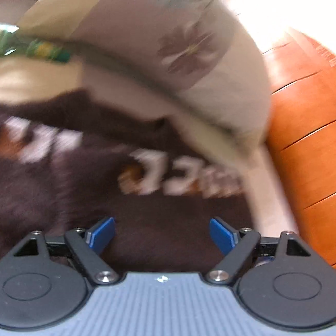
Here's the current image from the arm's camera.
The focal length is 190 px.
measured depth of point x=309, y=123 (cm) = 59.9
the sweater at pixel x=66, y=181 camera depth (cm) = 15.4
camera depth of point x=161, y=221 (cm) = 19.9
